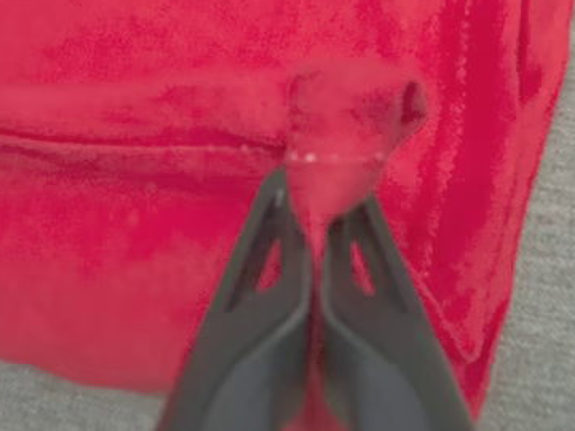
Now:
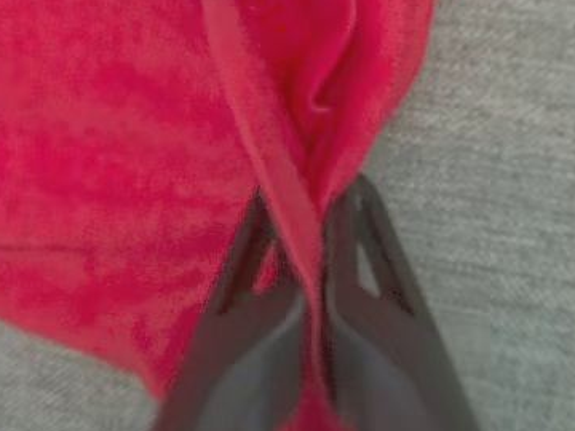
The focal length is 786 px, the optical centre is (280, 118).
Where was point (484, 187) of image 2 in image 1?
out of view
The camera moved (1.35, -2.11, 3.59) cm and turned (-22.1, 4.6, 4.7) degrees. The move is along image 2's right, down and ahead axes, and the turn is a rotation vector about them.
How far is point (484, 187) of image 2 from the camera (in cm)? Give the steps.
Same point in image 1: out of view, so can't triangulate
Depth ≈ 10.4 cm
